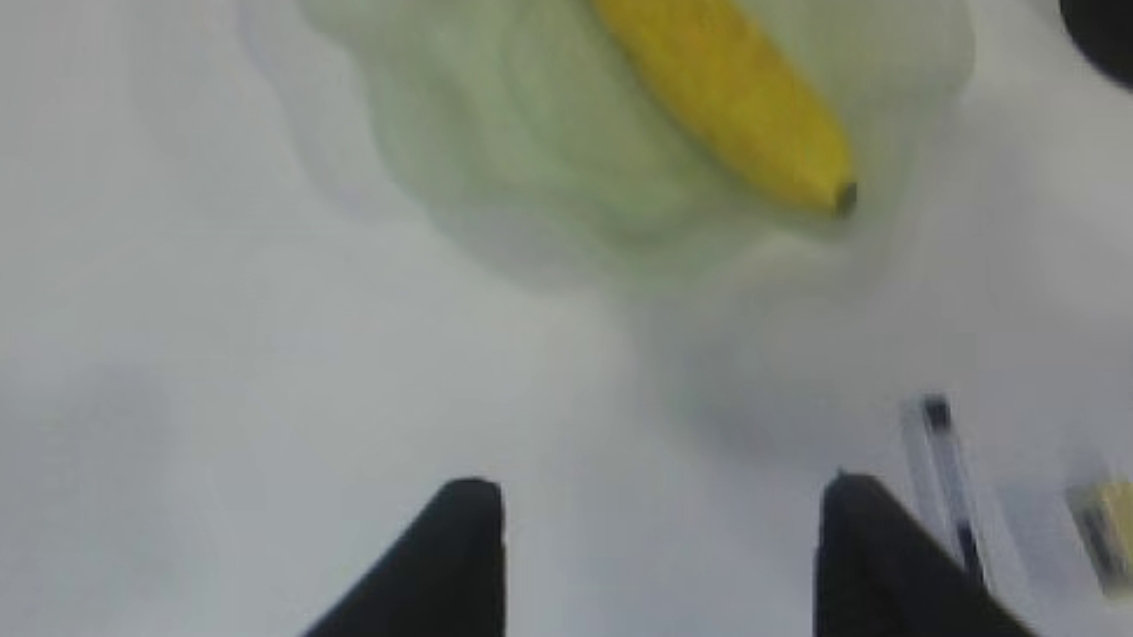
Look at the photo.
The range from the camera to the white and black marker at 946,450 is 38 cm.
